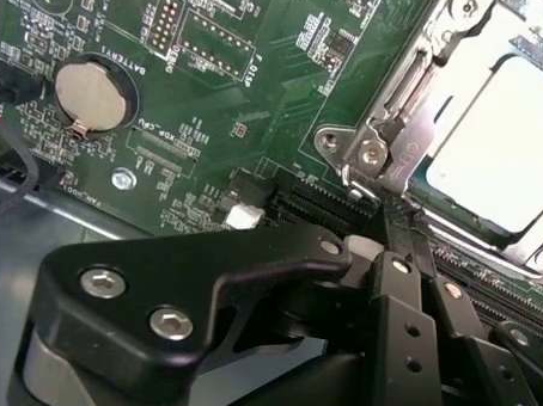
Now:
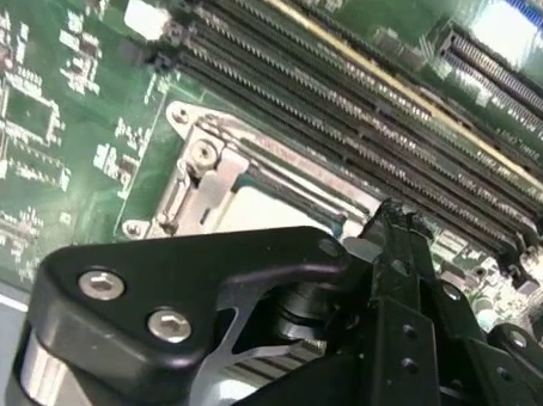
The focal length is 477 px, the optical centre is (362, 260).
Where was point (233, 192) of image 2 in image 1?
[492, 71]
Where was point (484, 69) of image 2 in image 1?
out of view
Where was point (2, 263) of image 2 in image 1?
[142, 202]
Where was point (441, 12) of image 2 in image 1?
out of view
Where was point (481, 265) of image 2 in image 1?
out of view
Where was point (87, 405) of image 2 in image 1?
on the gripper
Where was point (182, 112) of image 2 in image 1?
out of view
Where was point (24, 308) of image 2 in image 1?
hidden
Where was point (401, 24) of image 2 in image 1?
out of view
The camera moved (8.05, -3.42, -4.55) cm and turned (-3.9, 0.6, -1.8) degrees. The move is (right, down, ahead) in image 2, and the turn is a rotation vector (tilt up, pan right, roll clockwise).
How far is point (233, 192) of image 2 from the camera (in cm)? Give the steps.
In image 1: (492, 71)
Lens distortion: small
With the camera's turn undone = (492, 71) rotated by (3.9, -0.6, 1.8) degrees = (497, 37)
Shift in x = 497 - 233 = 264 px
Pixels from centre = 497 - 362 = 135 px
Depth = (focal length × move right - pixels from centre × move ahead) / shift = (477 × 8.05 - 135 × (-4.55)) / 264 = (3839.85 - (-614.25)) / 264 = 4454.1 / 264 = 16.9 cm
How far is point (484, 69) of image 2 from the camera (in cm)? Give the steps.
In image 1: out of view, so can't triangulate
Depth by eye ≈ 13.7 cm
